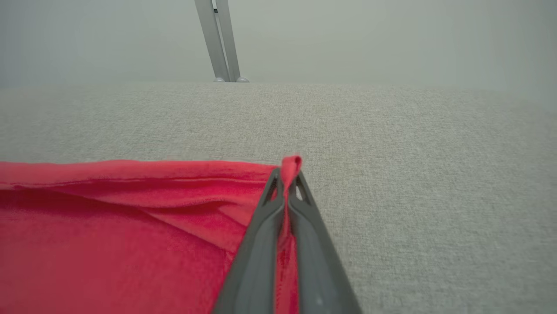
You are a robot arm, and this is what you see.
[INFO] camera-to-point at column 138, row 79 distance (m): 0.667
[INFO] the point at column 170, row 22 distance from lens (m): 0.545
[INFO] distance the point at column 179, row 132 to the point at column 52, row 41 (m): 0.774
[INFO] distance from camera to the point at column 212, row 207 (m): 0.141
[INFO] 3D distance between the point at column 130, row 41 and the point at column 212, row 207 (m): 0.683
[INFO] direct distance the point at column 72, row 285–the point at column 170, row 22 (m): 0.620
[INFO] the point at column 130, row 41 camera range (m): 0.590
